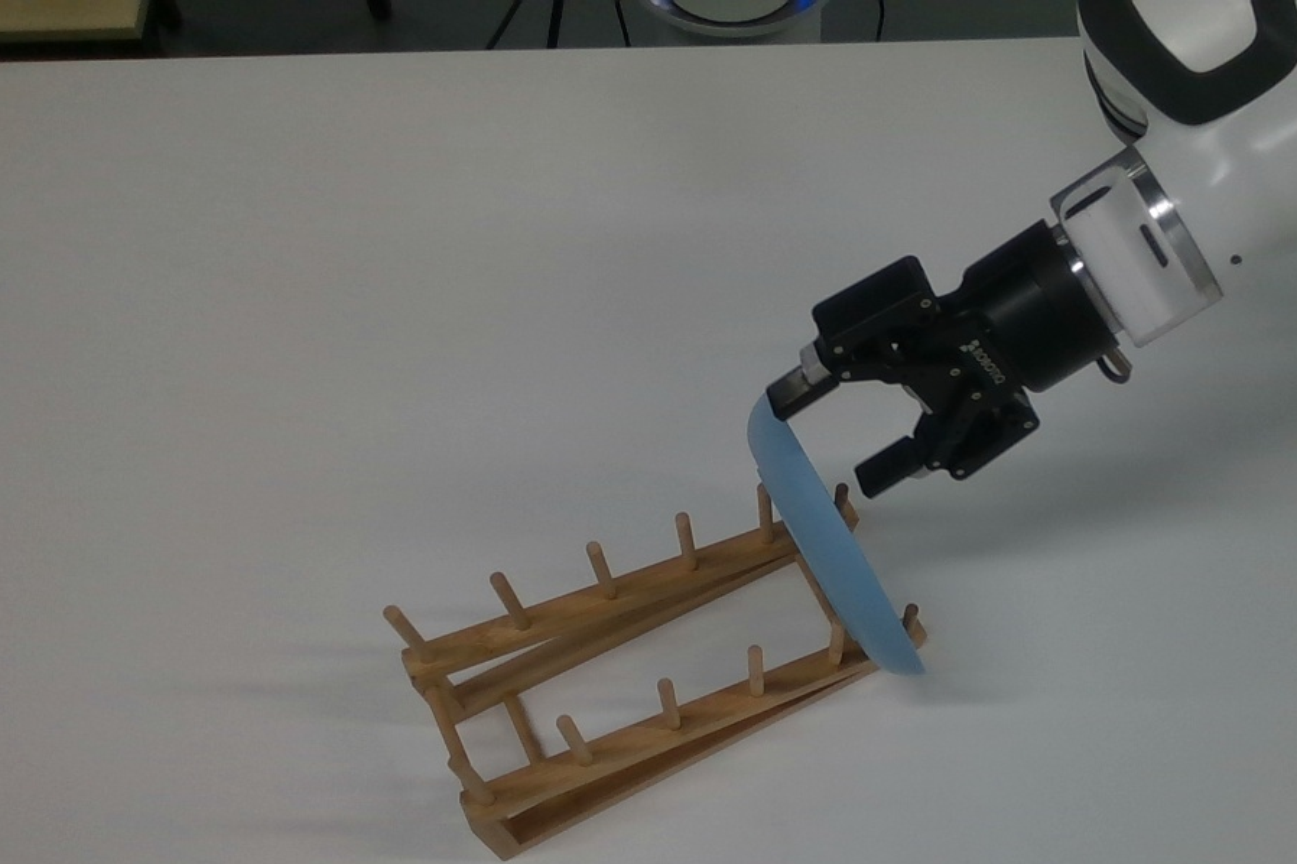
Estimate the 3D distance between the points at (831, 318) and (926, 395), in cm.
7.3
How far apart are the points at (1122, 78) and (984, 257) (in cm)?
10.6
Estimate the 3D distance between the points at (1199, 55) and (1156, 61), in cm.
2.1
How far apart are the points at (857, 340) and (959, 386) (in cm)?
7.5
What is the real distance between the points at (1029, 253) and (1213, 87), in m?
0.11
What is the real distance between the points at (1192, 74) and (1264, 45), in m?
0.03
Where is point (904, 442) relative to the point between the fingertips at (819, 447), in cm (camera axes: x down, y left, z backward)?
-0.4, -4.7, -2.8
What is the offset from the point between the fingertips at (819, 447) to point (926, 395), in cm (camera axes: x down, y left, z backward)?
-2.6, -5.6, 2.4
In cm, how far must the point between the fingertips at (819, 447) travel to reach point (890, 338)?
7.2
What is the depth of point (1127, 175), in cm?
58.5
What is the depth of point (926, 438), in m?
0.71
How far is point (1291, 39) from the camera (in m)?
0.58
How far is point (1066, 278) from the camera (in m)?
0.61
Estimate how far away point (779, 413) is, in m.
0.65
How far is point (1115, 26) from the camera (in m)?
0.60
